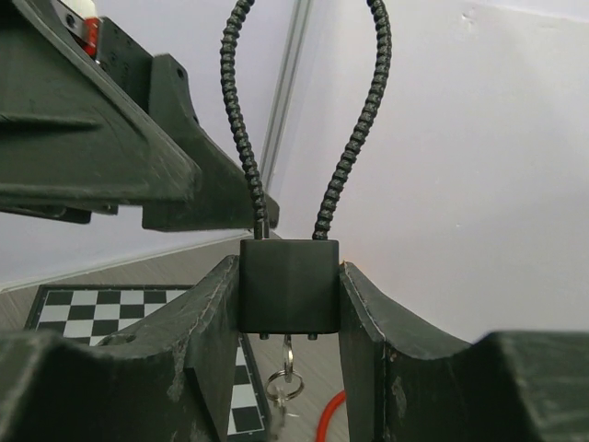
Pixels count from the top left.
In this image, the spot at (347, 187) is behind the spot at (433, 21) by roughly 17.7 cm.
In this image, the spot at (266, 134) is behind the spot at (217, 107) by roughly 13.2 cm.
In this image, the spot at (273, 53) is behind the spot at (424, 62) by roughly 16.3 cm.
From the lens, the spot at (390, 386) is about 6.0 cm away.
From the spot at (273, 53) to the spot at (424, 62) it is 33.5 cm.
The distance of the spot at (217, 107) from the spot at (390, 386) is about 84.5 cm.
